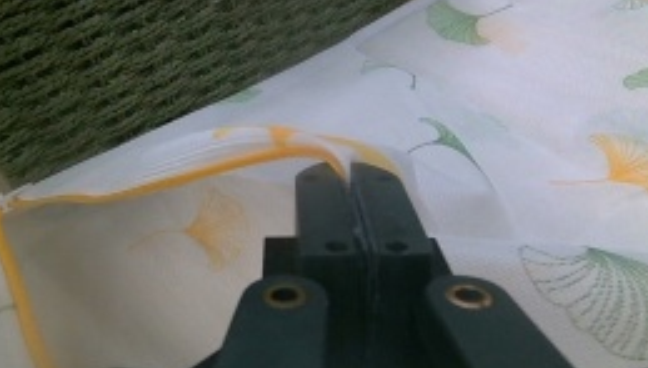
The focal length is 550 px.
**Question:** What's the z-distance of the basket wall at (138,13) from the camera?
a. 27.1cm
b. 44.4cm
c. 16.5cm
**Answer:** a.

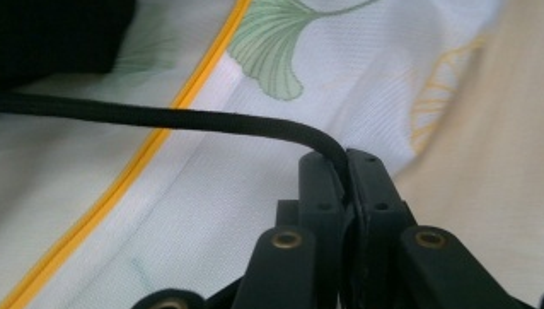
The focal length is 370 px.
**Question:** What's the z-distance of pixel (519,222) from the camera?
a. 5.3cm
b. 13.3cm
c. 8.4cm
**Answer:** b.

